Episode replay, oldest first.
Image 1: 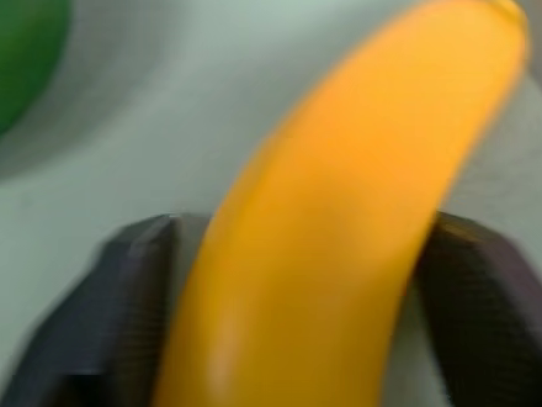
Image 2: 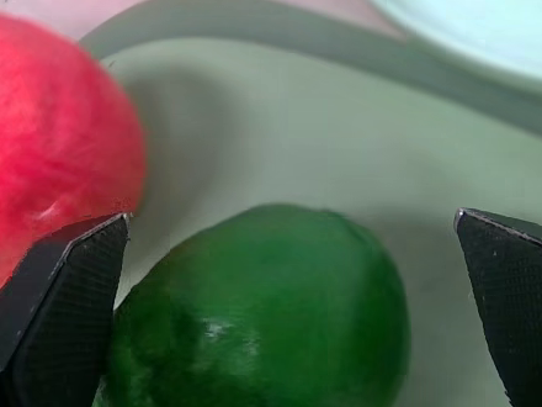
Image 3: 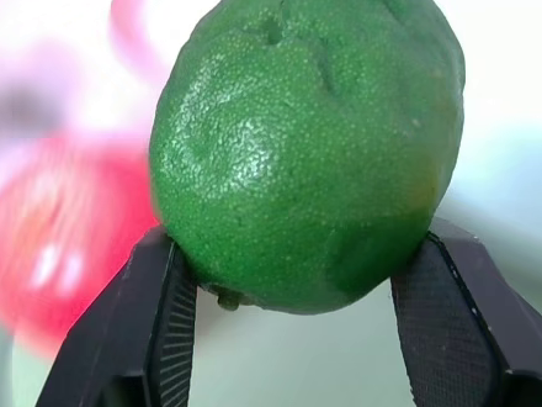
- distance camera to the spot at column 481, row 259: 75 mm
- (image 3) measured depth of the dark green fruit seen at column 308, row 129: 70 mm
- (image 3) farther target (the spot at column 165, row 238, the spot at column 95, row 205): the spot at column 95, row 205
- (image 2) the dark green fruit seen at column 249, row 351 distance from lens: 79 mm
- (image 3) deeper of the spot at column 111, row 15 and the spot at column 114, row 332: the spot at column 111, row 15
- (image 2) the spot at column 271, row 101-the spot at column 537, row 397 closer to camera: the spot at column 537, row 397
